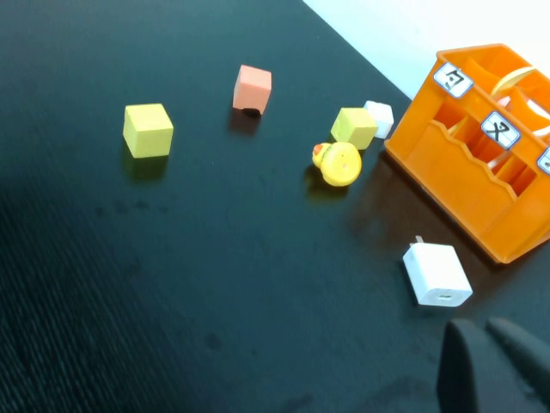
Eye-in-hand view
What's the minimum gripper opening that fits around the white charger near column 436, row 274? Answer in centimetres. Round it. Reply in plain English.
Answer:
The breadth of the white charger near column 436, row 274 is about 5 cm.
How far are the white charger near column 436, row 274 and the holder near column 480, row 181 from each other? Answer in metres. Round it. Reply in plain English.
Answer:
Straight-line distance, the white charger near column 436, row 274 to the holder near column 480, row 181: 0.13 m.
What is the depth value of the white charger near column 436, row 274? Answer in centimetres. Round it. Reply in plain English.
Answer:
In this image, the depth of the white charger near column 436, row 274 is roughly 49 cm.
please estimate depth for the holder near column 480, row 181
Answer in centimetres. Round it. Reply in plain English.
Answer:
In camera coordinates, the holder near column 480, row 181 has a depth of 55 cm.
